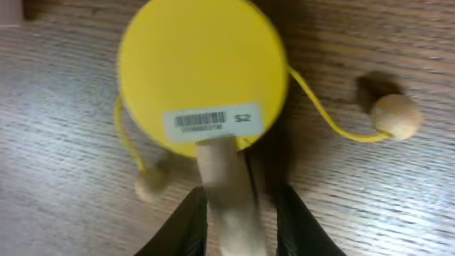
Suppose a coordinate system puts the wooden handle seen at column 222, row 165 at a higher x than the wooden bead seen at column 396, row 115. Toward which image side, right or left, does x increase? Format: JSON

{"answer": "left"}

If a sideways scanning beam hits the wooden bead seen at column 396, row 115 after the wooden handle, is it travelling toward the left or right? Format: JSON

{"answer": "right"}

In top-left-origin pixel coordinates, would checking whether the y of the wooden handle exceeds the y of the wooden bead seen at column 396, row 115 return true? Format: JSON

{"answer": "yes"}

When handing tools across in bottom-to-top image order, which of the wooden handle or the wooden bead seen at column 396, row 115 passes over last? Format: JSON

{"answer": "the wooden bead"}

